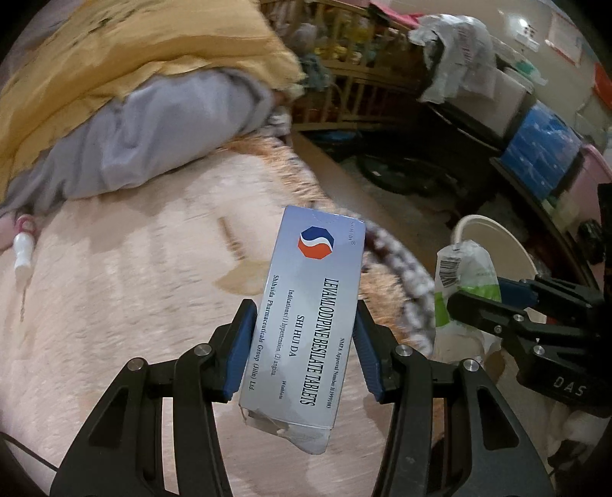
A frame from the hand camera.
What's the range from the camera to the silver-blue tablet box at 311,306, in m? 0.107 m.
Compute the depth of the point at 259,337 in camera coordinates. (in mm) 102 mm.
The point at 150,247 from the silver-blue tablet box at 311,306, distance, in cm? 22.7 cm.
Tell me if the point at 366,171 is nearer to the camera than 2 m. Yes.
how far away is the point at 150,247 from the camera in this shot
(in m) 0.237 m.
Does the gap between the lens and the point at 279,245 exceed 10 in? No.
